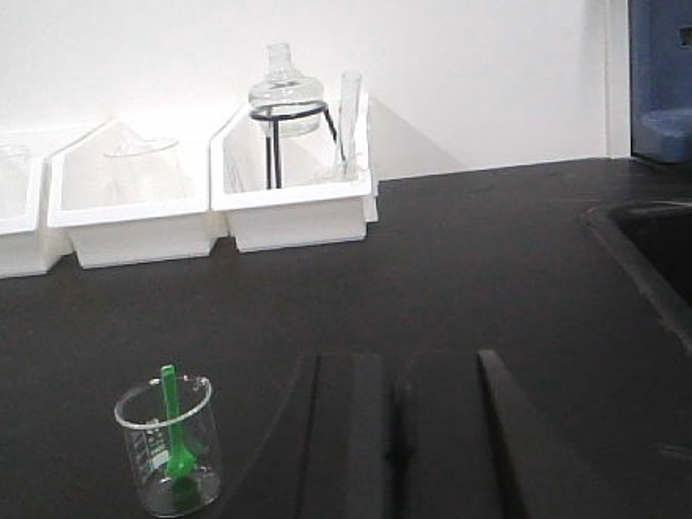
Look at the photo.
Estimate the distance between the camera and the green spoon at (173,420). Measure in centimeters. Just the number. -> 40.3
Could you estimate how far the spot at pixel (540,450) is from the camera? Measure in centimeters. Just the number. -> 9.1
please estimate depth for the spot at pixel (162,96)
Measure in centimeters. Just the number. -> 94.3
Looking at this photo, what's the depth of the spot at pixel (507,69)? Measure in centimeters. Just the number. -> 91.1
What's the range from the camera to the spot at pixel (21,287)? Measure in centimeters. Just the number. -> 77.7
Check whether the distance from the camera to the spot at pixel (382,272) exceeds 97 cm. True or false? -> False.
